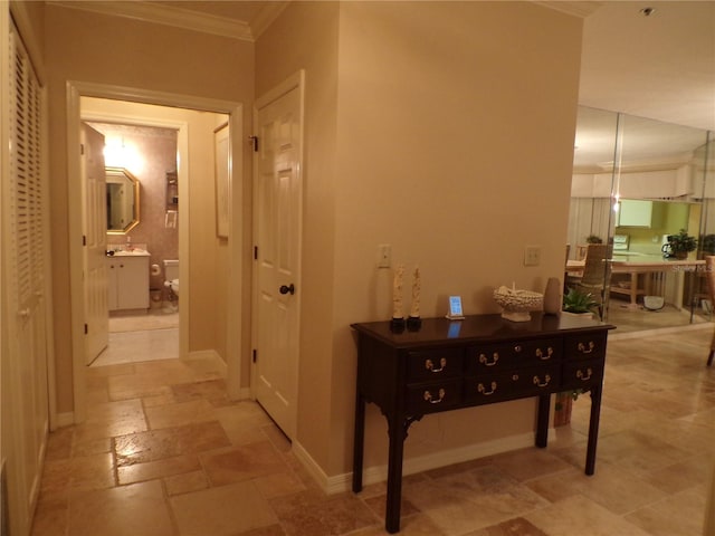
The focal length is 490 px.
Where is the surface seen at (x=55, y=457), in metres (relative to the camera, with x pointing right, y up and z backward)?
(-1.64, -1.03, -2.68)

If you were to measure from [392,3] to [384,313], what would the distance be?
4.78ft

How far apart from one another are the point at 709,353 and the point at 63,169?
18.9 feet

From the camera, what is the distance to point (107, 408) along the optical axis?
3357 mm

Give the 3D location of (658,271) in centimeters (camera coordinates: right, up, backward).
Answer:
(397, -5, -650)

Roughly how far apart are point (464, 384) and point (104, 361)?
353 centimetres

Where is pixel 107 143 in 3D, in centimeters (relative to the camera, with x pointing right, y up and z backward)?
(-327, 163, -646)

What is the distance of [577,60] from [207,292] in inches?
131

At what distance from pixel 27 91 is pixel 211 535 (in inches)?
83.8

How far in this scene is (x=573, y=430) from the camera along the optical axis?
3.19 m

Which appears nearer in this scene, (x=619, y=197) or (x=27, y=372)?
(x=27, y=372)

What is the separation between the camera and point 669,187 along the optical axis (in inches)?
255

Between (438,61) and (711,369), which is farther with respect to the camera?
(711,369)

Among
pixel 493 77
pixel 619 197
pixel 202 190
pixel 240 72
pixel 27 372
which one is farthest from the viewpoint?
pixel 619 197

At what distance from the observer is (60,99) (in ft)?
9.55

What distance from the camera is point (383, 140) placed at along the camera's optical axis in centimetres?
235

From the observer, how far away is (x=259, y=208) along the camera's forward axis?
130 inches

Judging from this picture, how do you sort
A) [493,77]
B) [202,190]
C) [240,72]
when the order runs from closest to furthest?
[493,77] < [240,72] < [202,190]

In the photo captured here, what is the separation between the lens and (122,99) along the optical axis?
305cm

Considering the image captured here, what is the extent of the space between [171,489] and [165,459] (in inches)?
12.6

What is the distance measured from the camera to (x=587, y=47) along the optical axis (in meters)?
3.63

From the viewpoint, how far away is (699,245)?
667 cm

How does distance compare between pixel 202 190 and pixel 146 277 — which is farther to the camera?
pixel 146 277
